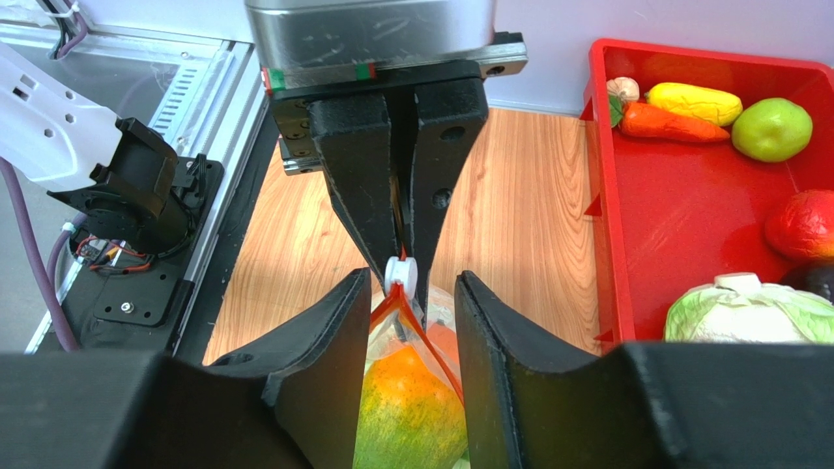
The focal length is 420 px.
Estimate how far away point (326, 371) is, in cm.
8.1
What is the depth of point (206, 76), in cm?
57.1
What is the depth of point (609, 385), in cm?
3.8
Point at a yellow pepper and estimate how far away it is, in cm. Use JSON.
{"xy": [687, 99], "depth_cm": 51.6}
